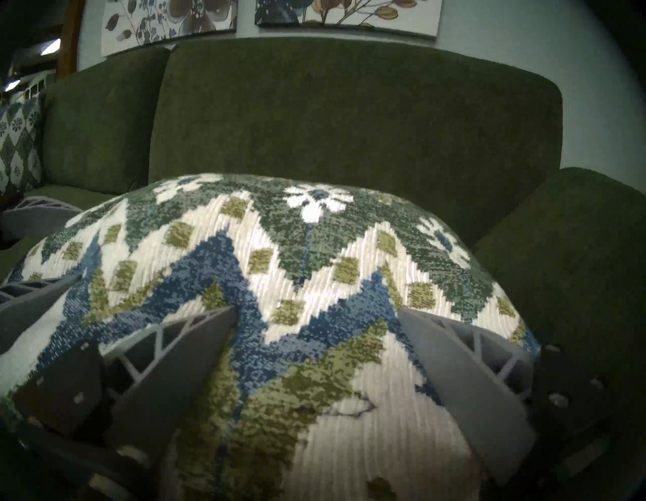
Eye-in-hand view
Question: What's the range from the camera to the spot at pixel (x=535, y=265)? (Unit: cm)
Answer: 26.5 cm

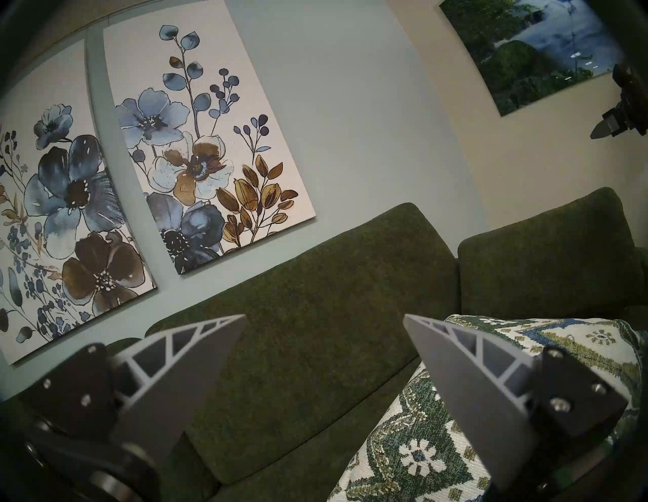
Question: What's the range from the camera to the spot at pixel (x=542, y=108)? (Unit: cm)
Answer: 104.2 cm

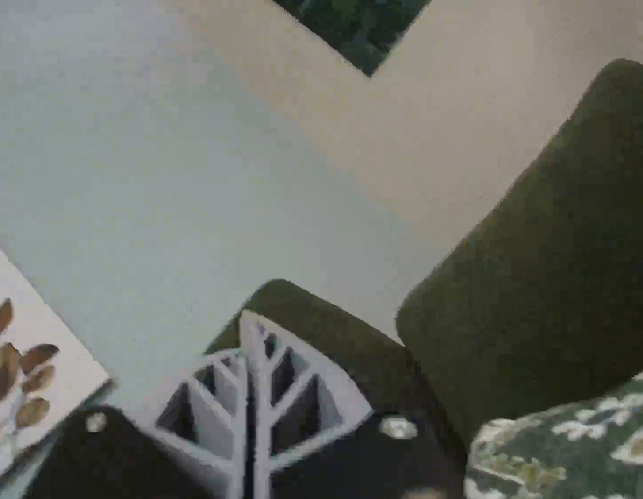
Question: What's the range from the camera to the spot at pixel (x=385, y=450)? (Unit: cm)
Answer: 7.4 cm

